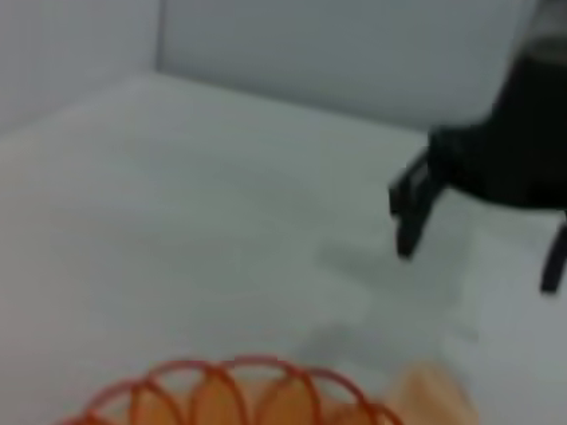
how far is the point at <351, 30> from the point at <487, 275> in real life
Approximately 39.3 centimetres.
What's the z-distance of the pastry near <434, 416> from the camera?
About 41.7 centimetres.
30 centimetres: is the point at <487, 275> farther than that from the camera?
Yes
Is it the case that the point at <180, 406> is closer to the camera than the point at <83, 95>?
Yes
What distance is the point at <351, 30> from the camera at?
Roughly 89.9 centimetres from the viewpoint.
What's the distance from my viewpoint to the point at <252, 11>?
92.3 centimetres, roughly.
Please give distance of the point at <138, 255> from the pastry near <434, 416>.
My estimate is 23.3 centimetres.
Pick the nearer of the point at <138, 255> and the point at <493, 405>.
The point at <493, 405>, I think.
